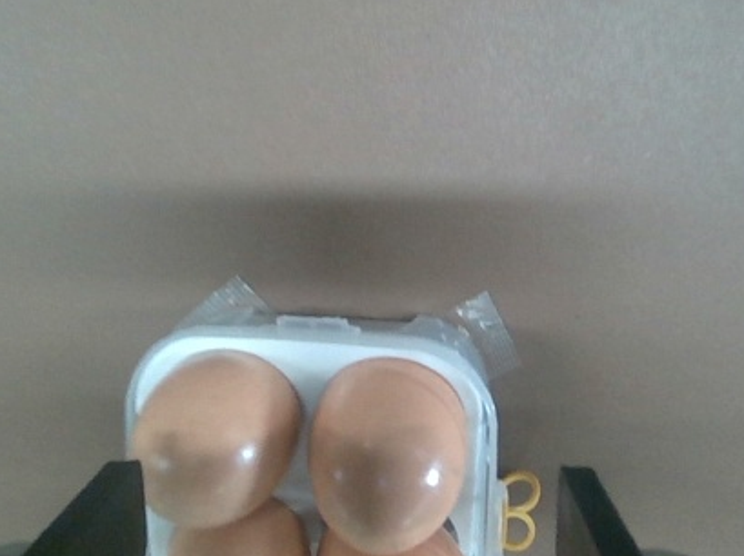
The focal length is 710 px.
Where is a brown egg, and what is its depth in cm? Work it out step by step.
Position in the image: (215, 433)
Edge pixels: (173, 521), (255, 357)
Apparent span = √((255 - 173)² + (521 - 357)²) = 183 px
True span ≈ 4.5 cm
Depth = focal length · true span / apparent span = 710 · 4.5 / 183 = 17.5 cm
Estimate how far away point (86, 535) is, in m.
0.122
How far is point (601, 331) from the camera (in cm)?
21.4
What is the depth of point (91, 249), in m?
0.230
